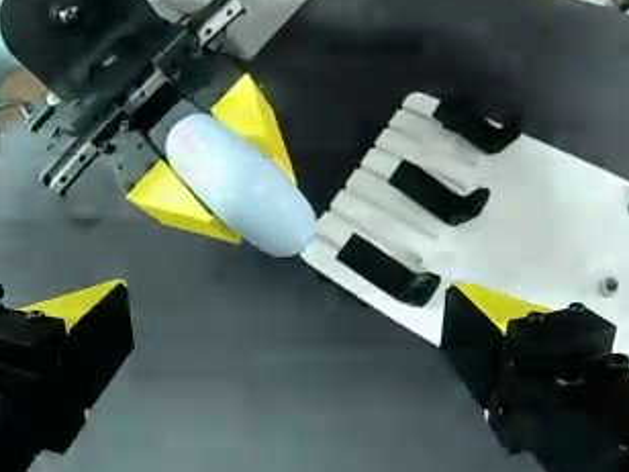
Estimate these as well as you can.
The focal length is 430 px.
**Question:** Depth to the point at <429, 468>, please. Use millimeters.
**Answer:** I'd estimate 234 millimeters.

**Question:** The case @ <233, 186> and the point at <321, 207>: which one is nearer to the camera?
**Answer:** The case @ <233, 186> is nearer.

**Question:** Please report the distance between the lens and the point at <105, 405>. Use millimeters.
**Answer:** Somewhere near 313 millimeters.

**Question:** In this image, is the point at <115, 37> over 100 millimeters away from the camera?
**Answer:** yes

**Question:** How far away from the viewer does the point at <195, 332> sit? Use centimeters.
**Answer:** 31.7 centimeters from the camera.

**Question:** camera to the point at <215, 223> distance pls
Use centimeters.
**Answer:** Maybe 14.7 centimeters.

